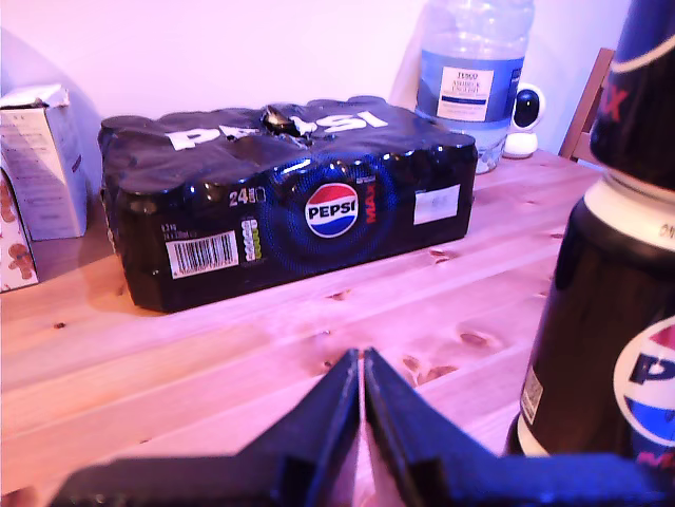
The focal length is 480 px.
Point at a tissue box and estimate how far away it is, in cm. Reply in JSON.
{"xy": [40, 147], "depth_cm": 49.6}
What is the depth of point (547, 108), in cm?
95.5
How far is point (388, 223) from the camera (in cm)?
51.7
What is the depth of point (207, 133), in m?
0.53
